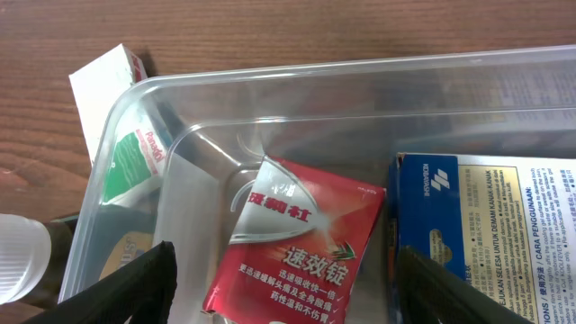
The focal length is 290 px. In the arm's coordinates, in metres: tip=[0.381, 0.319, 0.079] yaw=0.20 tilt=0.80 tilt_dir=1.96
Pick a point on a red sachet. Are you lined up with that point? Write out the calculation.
Red sachet: pixel (296, 243)
Spot straight below the gripper: (302, 268)
Error right in the image: about -0.003 m
Error up in the image: about 0.012 m
Image right, in the arm's axes = (cos(yaw), sin(yaw)) = (cos(0.20), sin(0.20)) = (0.980, 0.199)
Image up, in the arm's axes = (-sin(yaw), cos(yaw)) = (-0.199, 0.980)
Move = error right * image right + error up * image up = -0.003 * (0.980, 0.199) + 0.012 * (-0.199, 0.980) = (-0.005, 0.011) m
Target = tip + move = (0.381, 0.319) + (-0.005, 0.011) = (0.376, 0.330) m
Distance to move = sqrt((-0.005)^2 + 0.011^2) = 0.012 m
Lined up (within 0.02 m)? 0.012 < 0.02, so yes
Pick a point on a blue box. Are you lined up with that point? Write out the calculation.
Blue box: pixel (478, 225)
Spot straight below the gripper: (302, 268)
Error right in the image: about 0.084 m
Error up in the image: about 0.020 m
Image right, in the arm's axes = (cos(yaw), sin(yaw)) = (cos(0.20), sin(0.20)) = (0.980, 0.199)
Image up, in the arm's axes = (-sin(yaw), cos(yaw)) = (-0.199, 0.980)
Move = error right * image right + error up * image up = 0.084 * (0.980, 0.199) + 0.020 * (-0.199, 0.980) = (0.078, 0.036) m
Target = tip + move = (0.381, 0.319) + (0.078, 0.036) = (0.459, 0.355) m
Distance to move = sqrt(0.078^2 + 0.036^2) = 0.086 m
Lined up (within 0.02 m)? 0.086 >= 0.02, so no
